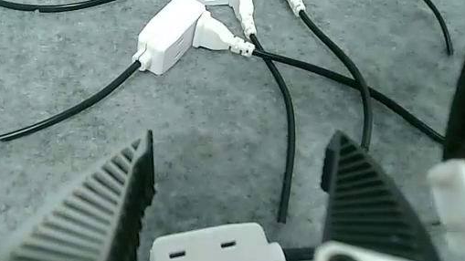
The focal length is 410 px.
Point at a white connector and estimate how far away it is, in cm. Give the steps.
Position in the image: (231, 256)
Edge pixels: (150, 255), (283, 255)
Span in the image = 283 - 150 = 133 px
True span: about 5.9 cm
Distance = focal length * true span / span in the image = 410 * 5.9 / 133 = 18.2 cm
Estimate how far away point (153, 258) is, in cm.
16.6
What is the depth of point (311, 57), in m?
0.28
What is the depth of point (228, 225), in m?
0.18
